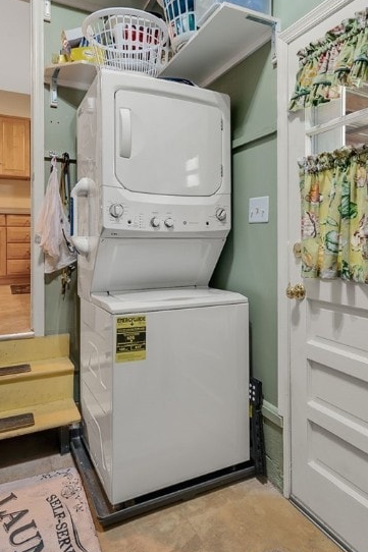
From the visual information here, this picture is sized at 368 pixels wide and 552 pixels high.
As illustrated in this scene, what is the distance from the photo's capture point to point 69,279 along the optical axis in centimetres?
234

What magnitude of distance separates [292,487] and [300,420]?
31cm

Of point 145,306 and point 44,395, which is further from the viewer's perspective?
point 44,395

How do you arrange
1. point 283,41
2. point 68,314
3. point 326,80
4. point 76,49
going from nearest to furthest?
point 326,80 < point 283,41 < point 76,49 < point 68,314

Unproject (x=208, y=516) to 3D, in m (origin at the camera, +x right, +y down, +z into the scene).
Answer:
(0.10, 0.94, 1.64)

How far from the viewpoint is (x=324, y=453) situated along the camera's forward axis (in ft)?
5.00

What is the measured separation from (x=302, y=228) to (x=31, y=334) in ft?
5.41

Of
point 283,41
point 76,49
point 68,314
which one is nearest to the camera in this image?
point 283,41

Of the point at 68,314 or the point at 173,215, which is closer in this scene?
the point at 173,215

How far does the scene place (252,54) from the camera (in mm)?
1748

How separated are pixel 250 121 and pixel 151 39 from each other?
0.67 meters

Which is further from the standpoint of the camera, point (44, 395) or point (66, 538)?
point (44, 395)

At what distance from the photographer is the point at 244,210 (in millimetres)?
1902

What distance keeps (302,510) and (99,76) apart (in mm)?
1983

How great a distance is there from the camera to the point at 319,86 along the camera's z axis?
1313 mm

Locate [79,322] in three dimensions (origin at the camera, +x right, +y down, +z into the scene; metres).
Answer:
(-0.63, 0.27, 2.40)

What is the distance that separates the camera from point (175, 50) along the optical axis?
185cm

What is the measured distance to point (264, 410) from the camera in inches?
72.0

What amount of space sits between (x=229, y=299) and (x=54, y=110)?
5.08 feet

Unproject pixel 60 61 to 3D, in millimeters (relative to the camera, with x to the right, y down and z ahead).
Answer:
(-689, -1198, 2037)

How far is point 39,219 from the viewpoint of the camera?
222cm

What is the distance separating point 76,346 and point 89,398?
510 millimetres

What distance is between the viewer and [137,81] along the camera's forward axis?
1618mm
